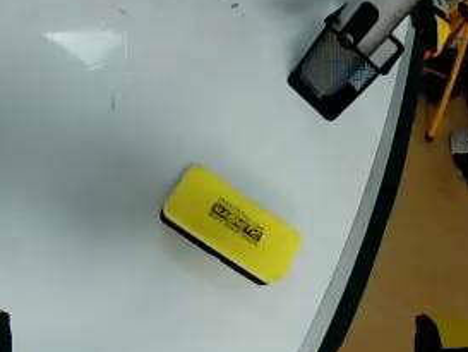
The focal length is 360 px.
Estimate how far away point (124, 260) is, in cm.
27.0
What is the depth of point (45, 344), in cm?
22.3
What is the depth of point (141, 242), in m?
0.279
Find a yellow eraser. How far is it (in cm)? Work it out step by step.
Location: (206, 206)
Opposite edges: (176, 189), (288, 264)
Apparent span = √((288 - 176)² + (264 - 189)²) = 135 px
Physical span ≈ 10.8 cm
Depth = focal length × physical span / apparent span = 360 × 10.8 / 135 = 28.8 cm
